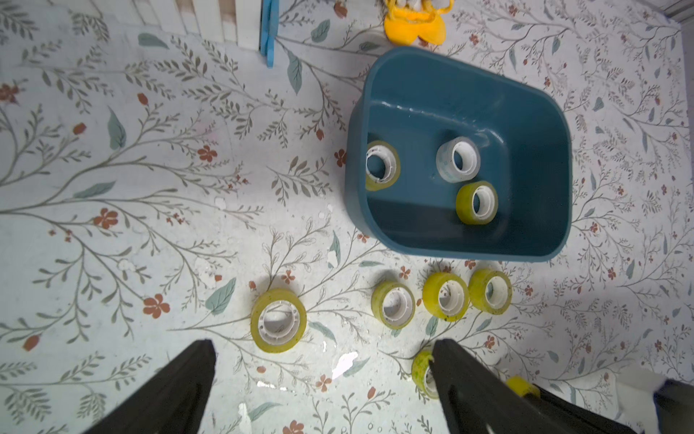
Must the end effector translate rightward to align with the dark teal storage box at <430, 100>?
yes
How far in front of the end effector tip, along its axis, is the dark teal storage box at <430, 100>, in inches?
About 9.2 inches along the axis.
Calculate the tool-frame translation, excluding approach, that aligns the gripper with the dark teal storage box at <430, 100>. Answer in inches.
The gripper should go 4.4 inches to the right and 2.9 inches up.
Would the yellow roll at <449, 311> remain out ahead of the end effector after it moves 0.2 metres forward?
no
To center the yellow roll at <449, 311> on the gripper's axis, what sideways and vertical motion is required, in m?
The alignment correction needed for the yellow roll at <449, 311> in the gripper's own frame is 0.135 metres to the right and 0.127 metres down.
